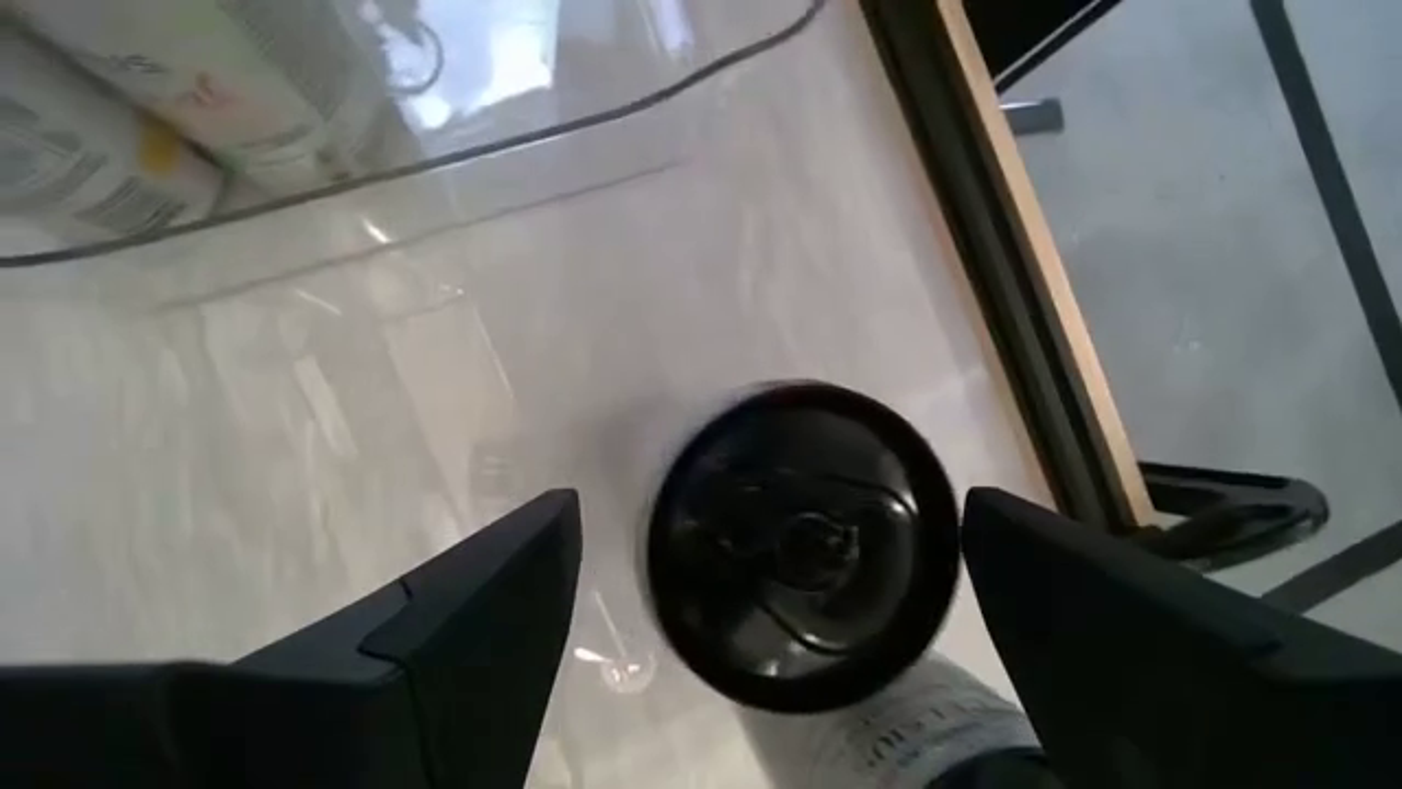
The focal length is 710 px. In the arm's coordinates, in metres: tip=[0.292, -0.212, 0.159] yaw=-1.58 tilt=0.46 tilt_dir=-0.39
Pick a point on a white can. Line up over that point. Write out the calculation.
White can: at (104, 178)
Where the gripper would land: (762, 508)
Offset right in the image ~ -0.164 m
Offset up in the image ~ 0.083 m
Image right, in the arm's axes = (cos(yaw), sin(yaw)) = (cos(-1.58), sin(-1.58)) = (-0.009, -1.000)
Image up, in the arm's axes = (-sin(yaw), cos(yaw)) = (1.000, -0.009)
Move = offset right * image right + offset up * image up = -0.164 * (-0.009, -1.000) + 0.083 * (1.000, -0.009) = (0.084, 0.163) m
Goal = tip + move = (0.292, -0.212) + (0.084, 0.163) = (0.376, -0.049) m
Distance to move = sqrt(0.084**2 + 0.163**2) = 0.183 m
Lined up before the move (within 0.02 m)? 0.183 >= 0.02, so no
